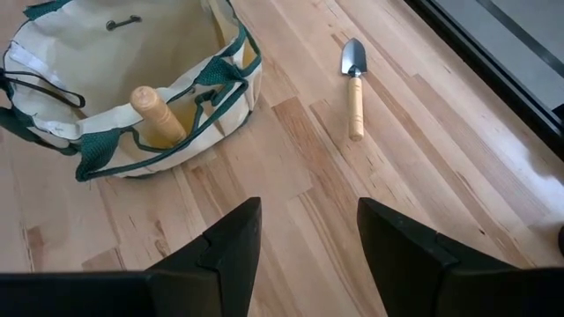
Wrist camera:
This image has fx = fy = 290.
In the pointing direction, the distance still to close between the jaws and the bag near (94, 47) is 0.198 meters.
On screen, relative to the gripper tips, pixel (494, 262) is lower.
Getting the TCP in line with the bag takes 0.198 meters to the left and 0.060 meters up.
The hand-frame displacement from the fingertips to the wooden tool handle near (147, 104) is 0.094 meters to the left, 0.027 meters up and 0.073 meters forward.
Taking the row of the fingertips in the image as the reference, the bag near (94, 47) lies above it.
